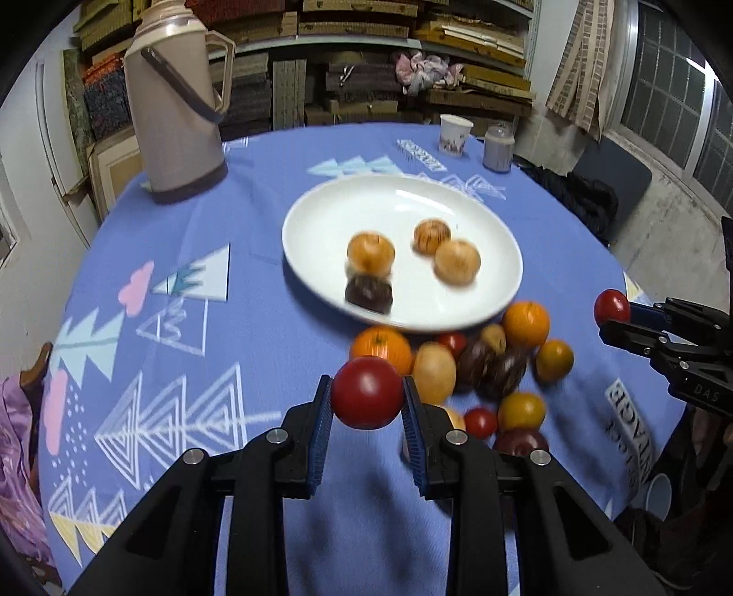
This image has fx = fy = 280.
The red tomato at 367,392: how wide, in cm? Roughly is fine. Just about 3 centimetres.
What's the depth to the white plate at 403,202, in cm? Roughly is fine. About 36 centimetres.
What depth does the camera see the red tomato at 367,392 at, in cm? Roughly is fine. I'd say 10 centimetres.
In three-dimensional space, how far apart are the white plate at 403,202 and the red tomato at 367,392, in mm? Estimated: 315 millimetres.
